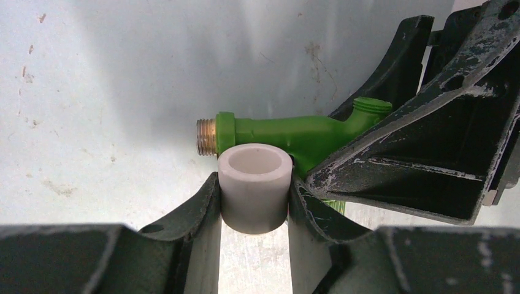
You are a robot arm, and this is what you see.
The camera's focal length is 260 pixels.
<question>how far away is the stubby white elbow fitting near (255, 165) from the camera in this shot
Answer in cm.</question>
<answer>12.9</answer>
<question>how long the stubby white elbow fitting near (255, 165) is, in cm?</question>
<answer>4.3</answer>
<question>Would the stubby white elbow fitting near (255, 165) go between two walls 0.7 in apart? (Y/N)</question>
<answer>N</answer>
